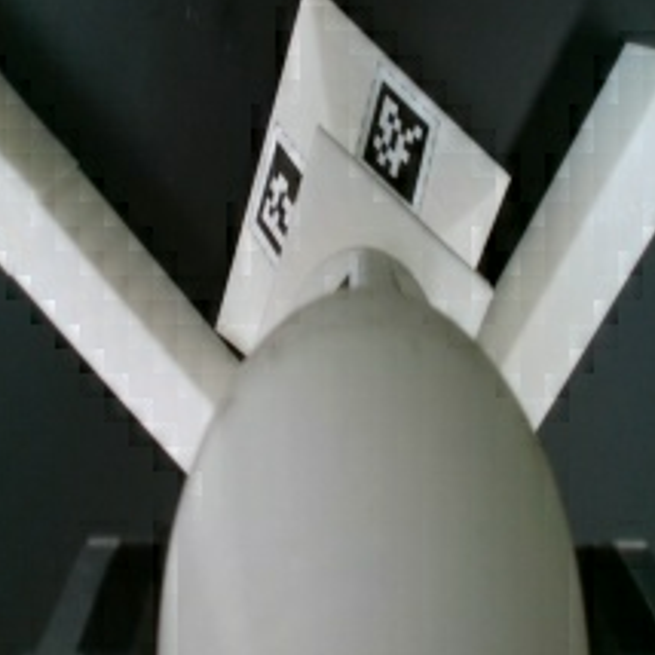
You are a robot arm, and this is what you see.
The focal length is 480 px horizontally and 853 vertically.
Weighing the spot at (105,240) against the spot at (29,583) for camera distance, the nearer is the spot at (105,240).
The camera's distance to the spot at (378,179) comes out to 13.9 cm.
The z-distance from the camera to the spot at (157,237) is 20.0 cm.
The photo places the spot at (650,310) at a depth of 20.1 cm.
